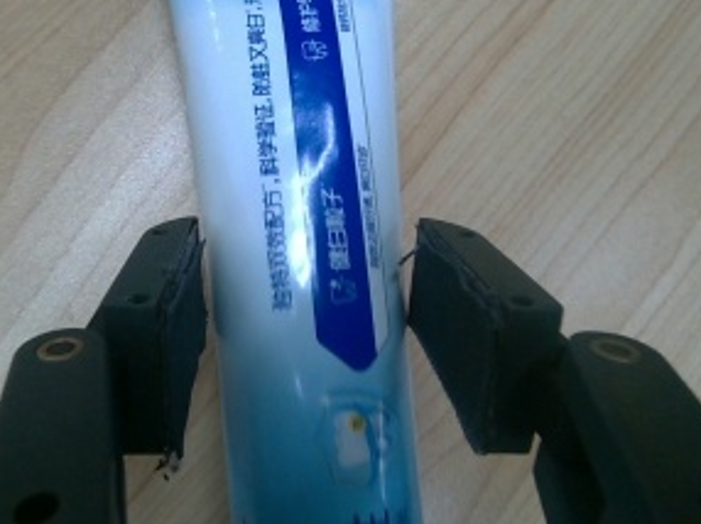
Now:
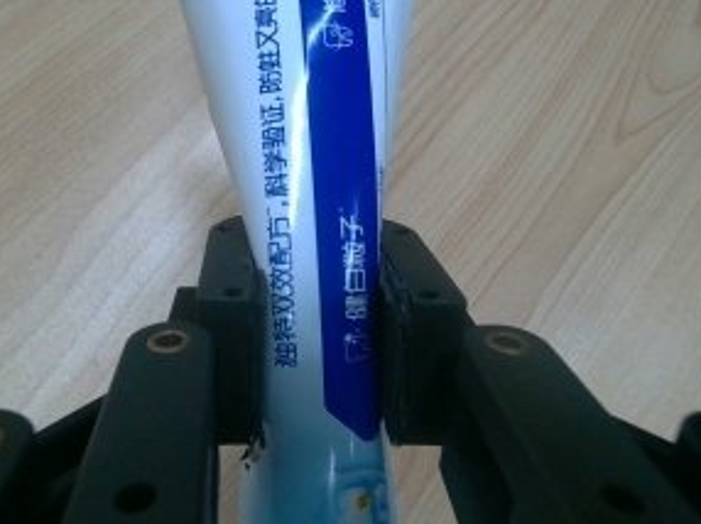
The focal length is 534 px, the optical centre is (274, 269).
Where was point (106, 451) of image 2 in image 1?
on the gripper
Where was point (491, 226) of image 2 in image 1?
[627, 132]
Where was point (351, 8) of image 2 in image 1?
moved
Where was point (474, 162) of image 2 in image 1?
[608, 38]
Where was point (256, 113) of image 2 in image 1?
moved
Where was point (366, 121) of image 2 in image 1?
moved
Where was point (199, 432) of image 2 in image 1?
on the gripper
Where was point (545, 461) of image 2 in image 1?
on the gripper
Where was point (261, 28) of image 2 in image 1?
moved
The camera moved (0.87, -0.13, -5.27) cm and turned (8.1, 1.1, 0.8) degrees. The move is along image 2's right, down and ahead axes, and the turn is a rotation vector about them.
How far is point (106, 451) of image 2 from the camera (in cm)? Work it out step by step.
Match in image 1: it moves with the camera, so can't triangulate
Estimated depth ≈ 5.7 cm
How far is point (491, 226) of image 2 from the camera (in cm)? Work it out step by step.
Match in image 1: (627, 132)
Lens distortion: small
Without the rotation = (627, 132) rotated by (-8.1, -1.1, -0.8) degrees = (602, 207)
Shift in x = 602 − 491 = 111 px
Pixels from centre = 602 − 274 = 328 px
Depth = (focal length × move right − pixels from centre × move ahead) / shift = (534 × 0.87 − 328 × (-5.27)) / 111 = (464.58 − (-1728.56)) / 111 = 2193.14 / 111 = 19.8 cm
